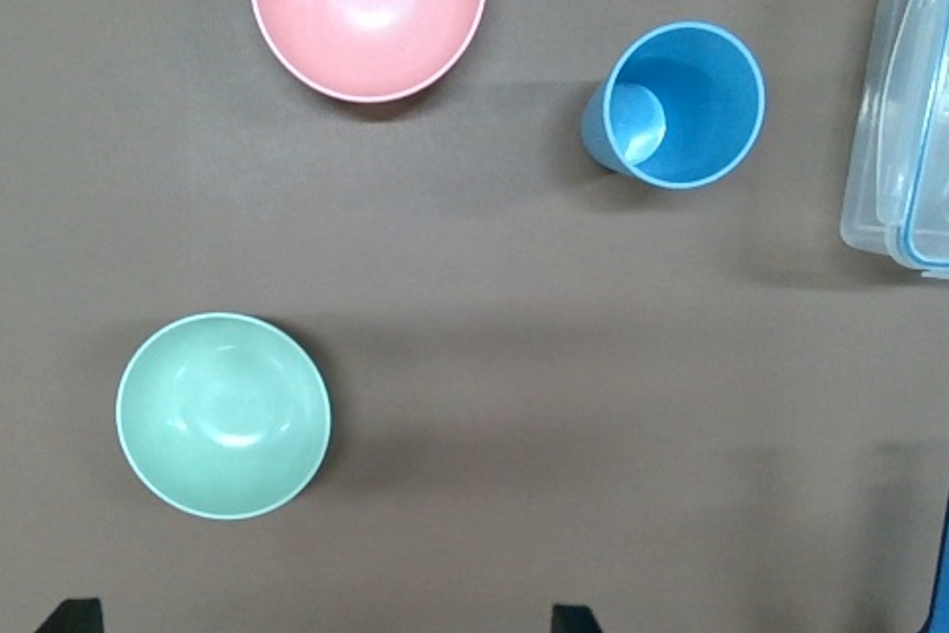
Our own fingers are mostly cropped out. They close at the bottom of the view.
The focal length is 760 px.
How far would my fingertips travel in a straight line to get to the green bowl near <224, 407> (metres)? Measured at the fingertips, my distance to the green bowl near <224, 407> is 0.381 metres.
